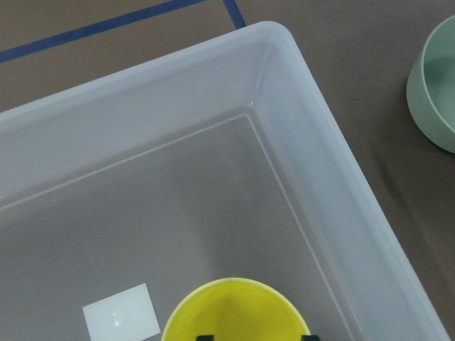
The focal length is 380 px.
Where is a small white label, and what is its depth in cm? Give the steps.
Location: (122, 319)
Edges: (88, 330), (153, 309)
Size in the image = √((153 − 88)² + (330 − 309)²) = 68 px
Physical size ≈ 4.5 cm
Depth = focal length × physical size / size in the image = 380 × 4.5 / 68 = 25.1 cm
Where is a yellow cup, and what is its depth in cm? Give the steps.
Location: (246, 317)
Edges: (174, 311), (298, 311)
Size in the image = 298 − 174 = 124 px
Physical size ≈ 6.8 cm
Depth = focal length × physical size / size in the image = 380 × 6.8 / 124 = 20.8 cm
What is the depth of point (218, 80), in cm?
25.1
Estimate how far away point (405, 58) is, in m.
0.336
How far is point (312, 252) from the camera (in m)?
0.281
